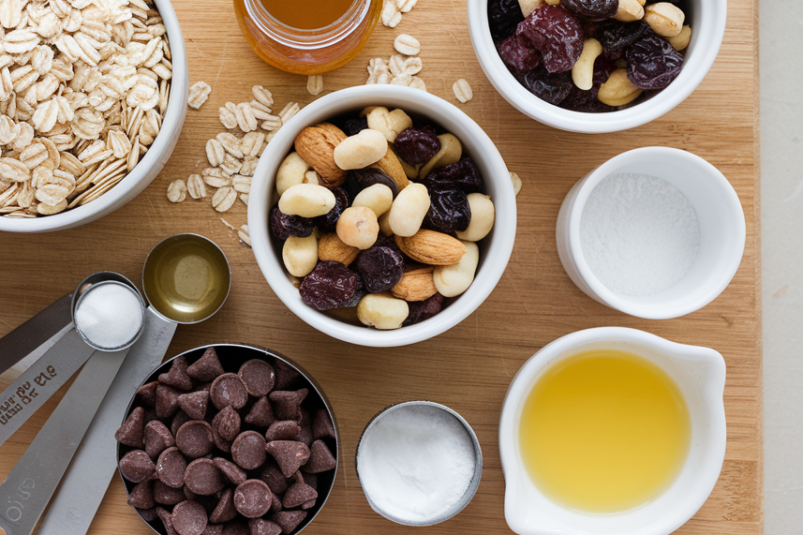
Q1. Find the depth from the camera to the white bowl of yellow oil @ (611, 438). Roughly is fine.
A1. 42 cm

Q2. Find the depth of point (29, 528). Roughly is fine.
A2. 41 cm

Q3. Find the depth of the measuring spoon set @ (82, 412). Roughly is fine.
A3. 41 cm

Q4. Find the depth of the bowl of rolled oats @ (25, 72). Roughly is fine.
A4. 37 cm

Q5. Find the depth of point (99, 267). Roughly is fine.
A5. 42 cm

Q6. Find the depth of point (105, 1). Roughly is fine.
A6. 37 cm

